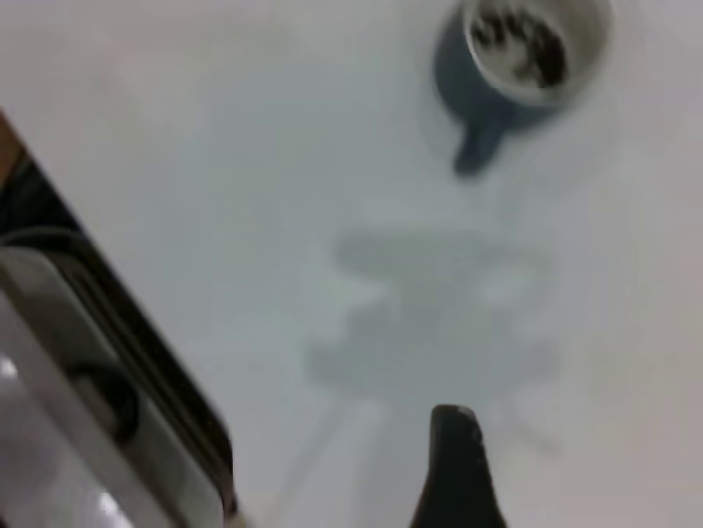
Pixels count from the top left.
Looking through the camera, the point at [431, 162] is about 43.8 centimeters away.
The depth of the point at [274, 58] is 44.1 centimeters.
Taking depth into account, the point at [569, 249] and the point at [77, 165] are 32.8 centimeters apart.
In camera coordinates, the point at [613, 429] has a depth of 44.5 centimeters.
The distance of the point at [572, 364] from the point at [274, 58] is about 28.1 centimeters.
The distance from the point at [431, 162] to the point at [613, 429] is 21.3 centimeters.
The depth at the point at [572, 364] is 44.3 centimeters.
